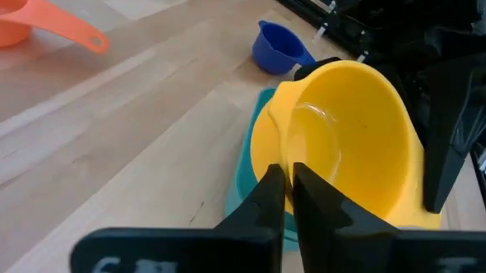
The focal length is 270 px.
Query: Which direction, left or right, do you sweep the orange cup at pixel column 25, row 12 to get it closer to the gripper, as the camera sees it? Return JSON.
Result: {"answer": "right"}
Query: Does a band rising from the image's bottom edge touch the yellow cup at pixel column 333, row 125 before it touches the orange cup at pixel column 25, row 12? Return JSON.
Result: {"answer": "yes"}
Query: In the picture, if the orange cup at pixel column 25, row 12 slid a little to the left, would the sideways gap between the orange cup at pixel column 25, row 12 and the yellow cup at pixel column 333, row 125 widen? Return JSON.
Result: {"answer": "yes"}
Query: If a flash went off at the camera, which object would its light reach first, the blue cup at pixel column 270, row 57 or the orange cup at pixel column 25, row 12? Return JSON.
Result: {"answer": "the orange cup"}
